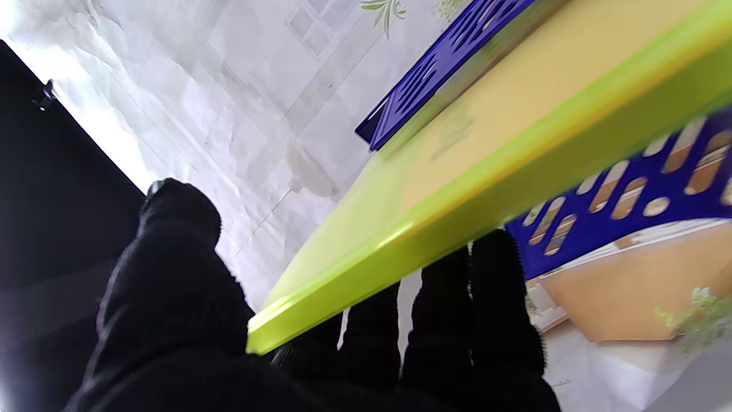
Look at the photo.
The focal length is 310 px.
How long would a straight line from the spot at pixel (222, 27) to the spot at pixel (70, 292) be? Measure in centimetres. I get 222.8 cm.
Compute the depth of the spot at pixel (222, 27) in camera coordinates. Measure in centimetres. Close to 60.9 cm.
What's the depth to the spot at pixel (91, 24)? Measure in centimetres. 73.3 cm from the camera.
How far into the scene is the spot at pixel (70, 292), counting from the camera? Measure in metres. 1.953 m or so.
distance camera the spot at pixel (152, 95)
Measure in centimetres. I'd estimate 74.0 cm.
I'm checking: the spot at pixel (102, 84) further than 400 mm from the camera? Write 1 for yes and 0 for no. 1
